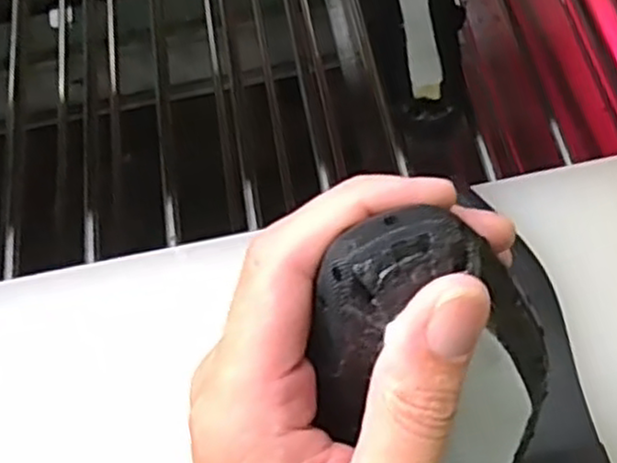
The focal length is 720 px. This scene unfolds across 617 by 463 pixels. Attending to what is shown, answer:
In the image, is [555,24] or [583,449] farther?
[555,24]

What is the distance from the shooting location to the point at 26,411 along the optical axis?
53.8 cm

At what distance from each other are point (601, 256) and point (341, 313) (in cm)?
32.1

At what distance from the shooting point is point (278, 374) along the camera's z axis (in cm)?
19.0

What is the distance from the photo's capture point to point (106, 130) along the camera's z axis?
2.950 ft

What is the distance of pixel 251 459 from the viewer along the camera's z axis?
7.35 inches

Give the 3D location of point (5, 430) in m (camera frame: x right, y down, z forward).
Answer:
(-0.212, 0.139, 0.526)

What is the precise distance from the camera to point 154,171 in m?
0.93

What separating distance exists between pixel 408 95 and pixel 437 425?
425 mm

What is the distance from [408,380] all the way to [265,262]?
48 mm

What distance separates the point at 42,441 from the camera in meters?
0.55

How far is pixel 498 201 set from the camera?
48.5cm

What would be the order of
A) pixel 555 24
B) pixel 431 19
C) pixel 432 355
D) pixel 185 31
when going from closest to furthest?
pixel 432 355
pixel 431 19
pixel 555 24
pixel 185 31

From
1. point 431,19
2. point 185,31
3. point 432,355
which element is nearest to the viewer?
point 432,355

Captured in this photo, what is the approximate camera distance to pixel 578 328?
43.2 cm

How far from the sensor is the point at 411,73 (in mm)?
572

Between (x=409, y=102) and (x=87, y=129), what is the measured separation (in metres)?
0.47

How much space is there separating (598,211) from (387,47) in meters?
0.23

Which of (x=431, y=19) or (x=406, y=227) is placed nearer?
(x=406, y=227)

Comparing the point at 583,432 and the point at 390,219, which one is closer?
the point at 390,219

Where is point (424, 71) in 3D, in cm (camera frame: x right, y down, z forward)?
(9.2, -12.7, 56.8)

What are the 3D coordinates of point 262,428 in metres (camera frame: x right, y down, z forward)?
(-0.012, 0.050, 0.187)

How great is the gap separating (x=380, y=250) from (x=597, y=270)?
316 millimetres
